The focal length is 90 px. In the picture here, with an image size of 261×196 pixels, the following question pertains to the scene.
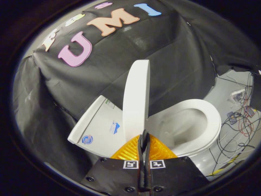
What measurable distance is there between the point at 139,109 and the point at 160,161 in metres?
0.084

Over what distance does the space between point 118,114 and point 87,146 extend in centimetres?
28.1

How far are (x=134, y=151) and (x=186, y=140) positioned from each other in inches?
19.07

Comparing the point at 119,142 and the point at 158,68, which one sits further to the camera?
the point at 158,68

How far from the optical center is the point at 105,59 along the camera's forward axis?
0.603 m

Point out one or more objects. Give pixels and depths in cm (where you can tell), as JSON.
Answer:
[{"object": "tank", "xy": [99, 124], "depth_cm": 37.7}, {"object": "bowl", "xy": [184, 129], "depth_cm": 40.5}, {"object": "white toilet lid", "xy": [136, 100], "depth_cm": 13.1}, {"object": "grey floor", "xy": [224, 92]}, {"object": "seat ring", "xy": [208, 120]}]

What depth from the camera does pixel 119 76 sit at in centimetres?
65.7

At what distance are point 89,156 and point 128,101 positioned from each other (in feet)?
2.079

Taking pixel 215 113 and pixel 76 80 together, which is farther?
pixel 76 80

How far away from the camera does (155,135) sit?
0.393 metres

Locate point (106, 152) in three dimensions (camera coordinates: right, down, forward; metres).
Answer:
(-0.117, 0.259, 0.301)

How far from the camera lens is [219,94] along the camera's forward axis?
0.562 meters

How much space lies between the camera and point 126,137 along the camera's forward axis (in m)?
0.133

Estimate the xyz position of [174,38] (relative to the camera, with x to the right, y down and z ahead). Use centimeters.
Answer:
(35.3, -62.5, 54.7)

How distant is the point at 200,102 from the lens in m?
0.318

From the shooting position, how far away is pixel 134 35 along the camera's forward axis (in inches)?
20.86

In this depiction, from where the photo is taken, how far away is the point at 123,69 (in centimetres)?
63.9

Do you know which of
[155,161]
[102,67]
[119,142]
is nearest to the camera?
[155,161]
